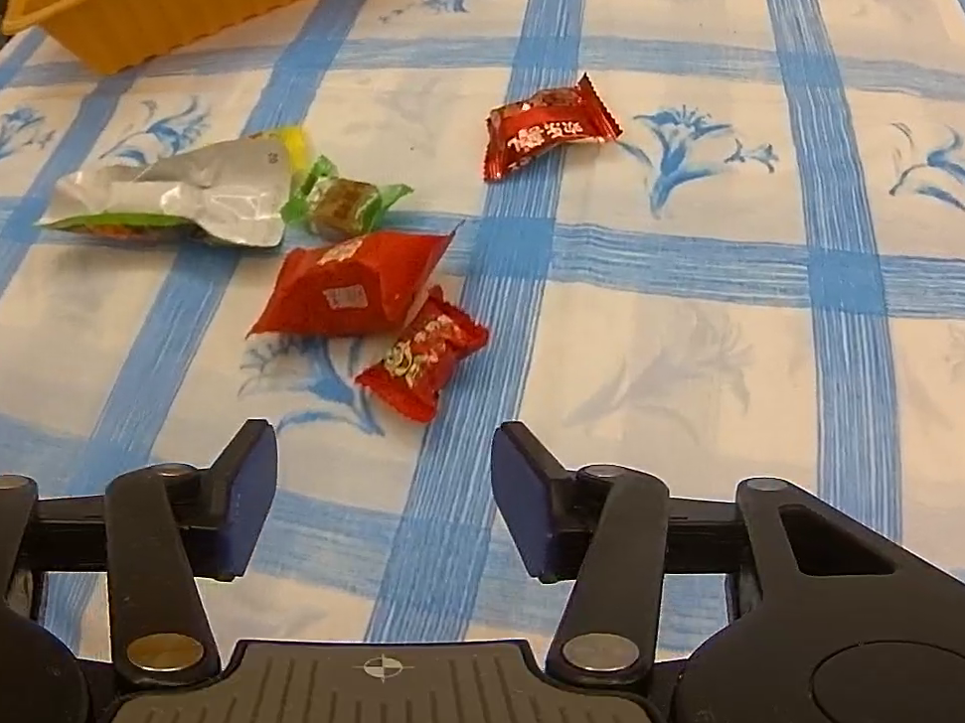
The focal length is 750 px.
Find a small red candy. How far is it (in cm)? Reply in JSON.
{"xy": [552, 117], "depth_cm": 27.5}
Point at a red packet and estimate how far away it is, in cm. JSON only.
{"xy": [353, 287], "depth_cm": 23.6}
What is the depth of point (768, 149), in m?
0.259
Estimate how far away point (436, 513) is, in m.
0.207
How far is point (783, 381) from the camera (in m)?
0.203
